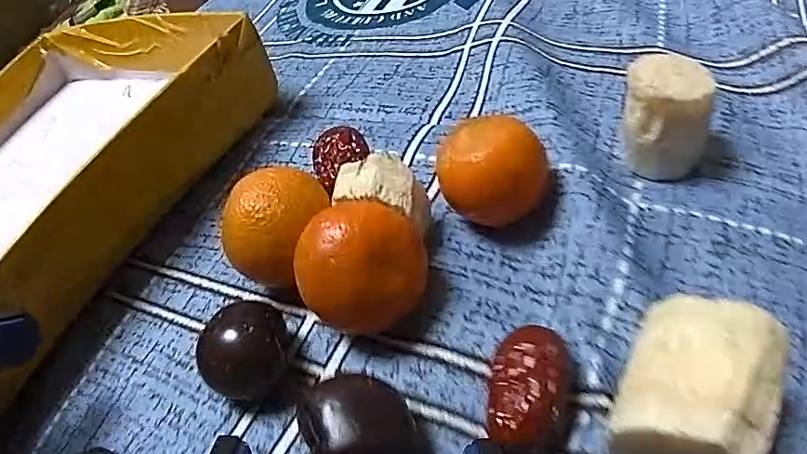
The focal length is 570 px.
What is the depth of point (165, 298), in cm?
19.7
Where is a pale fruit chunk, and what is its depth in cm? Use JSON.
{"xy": [694, 418], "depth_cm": 8.8}
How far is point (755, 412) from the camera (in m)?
0.08
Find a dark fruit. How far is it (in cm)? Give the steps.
Location: (244, 341)
Endpoints: (221, 394), (267, 304)
Span in pixels = √((267 − 221)² + (394 − 304)²) = 101 px
Physical span ≈ 2.7 cm
Depth = focal length × physical span / span in pixels = 570 × 2.7 / 101 = 15.2 cm
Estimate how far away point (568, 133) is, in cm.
16.9
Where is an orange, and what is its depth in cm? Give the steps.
Location: (359, 258)
Endpoints: (308, 307), (412, 224)
Span in pixels = √((412 − 308)² + (307 − 224)²) = 133 px
Physical span ≈ 3.4 cm
Depth = focal length × physical span / span in pixels = 570 × 3.4 / 133 = 14.6 cm
